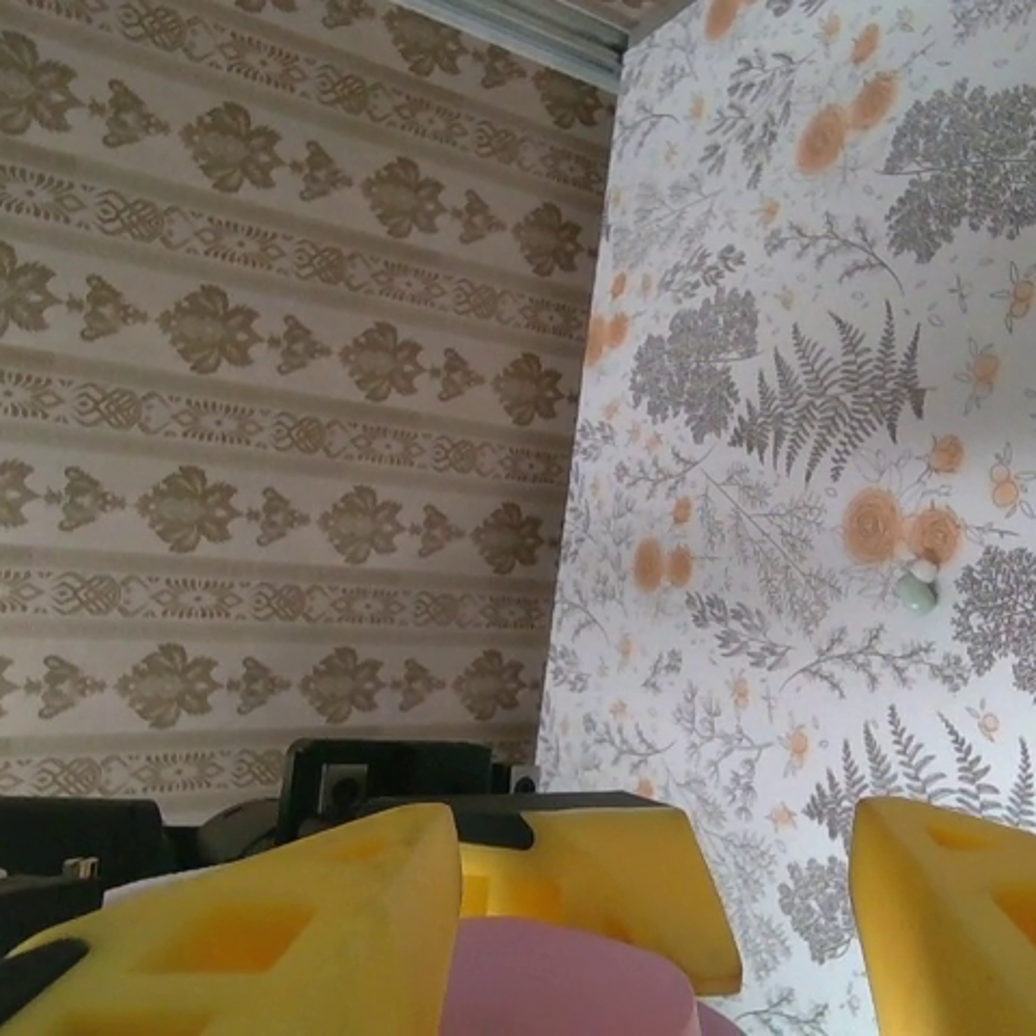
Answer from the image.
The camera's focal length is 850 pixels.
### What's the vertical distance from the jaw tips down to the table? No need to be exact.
The drop is 28 centimeters.

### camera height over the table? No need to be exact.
It's 34 centimeters up.

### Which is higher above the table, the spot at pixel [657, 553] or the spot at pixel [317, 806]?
The spot at pixel [317, 806] is higher.

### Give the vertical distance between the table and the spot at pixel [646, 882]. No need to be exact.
Its height is 26 centimeters.

